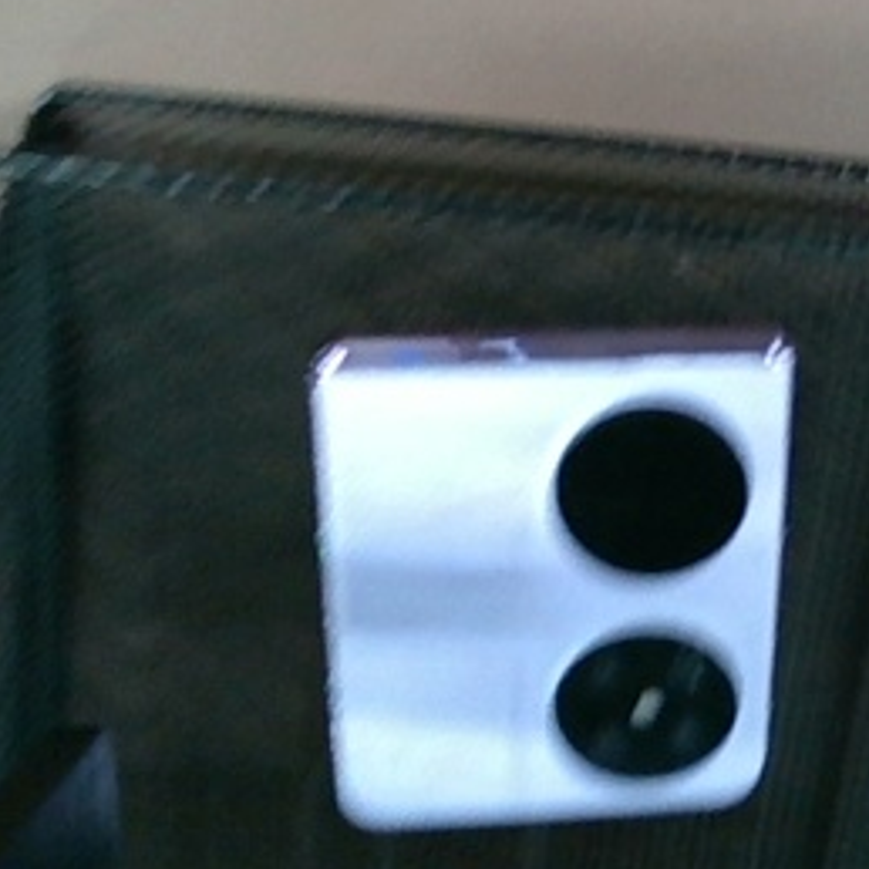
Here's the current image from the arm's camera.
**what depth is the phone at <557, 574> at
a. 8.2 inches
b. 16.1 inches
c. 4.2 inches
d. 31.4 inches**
a

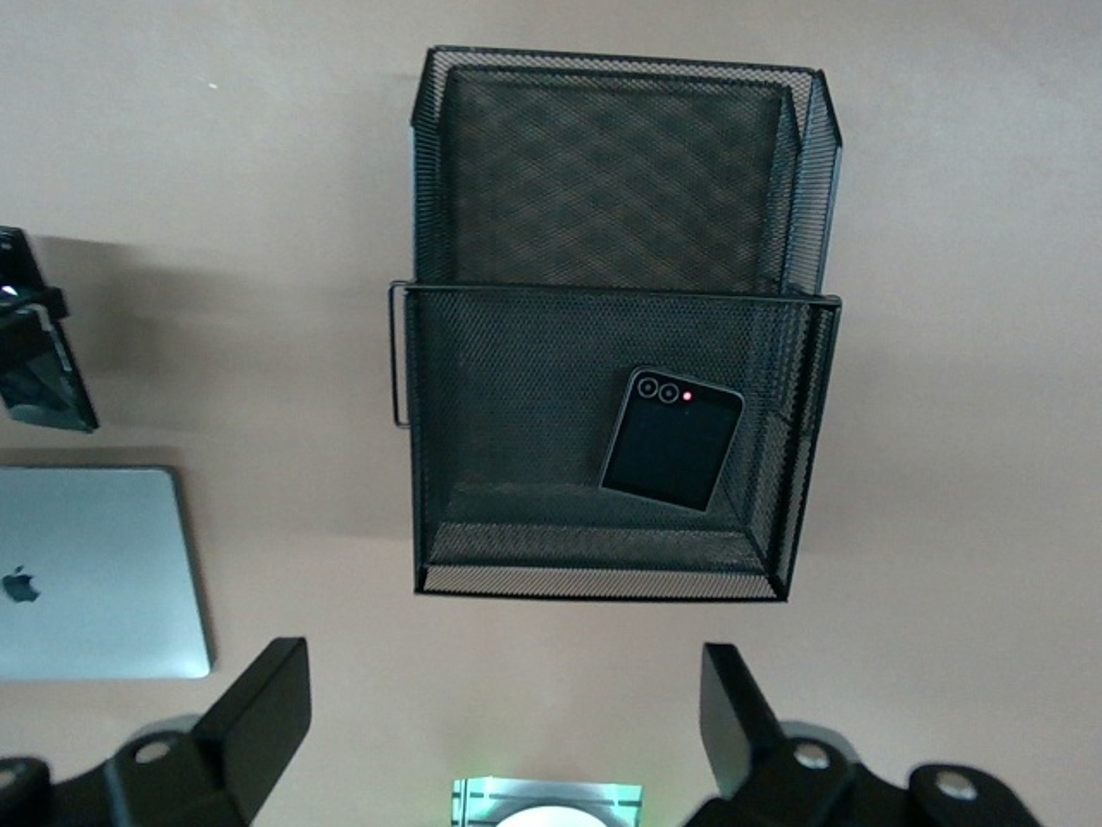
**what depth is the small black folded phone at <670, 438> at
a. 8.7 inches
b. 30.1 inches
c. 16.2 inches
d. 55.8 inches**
c

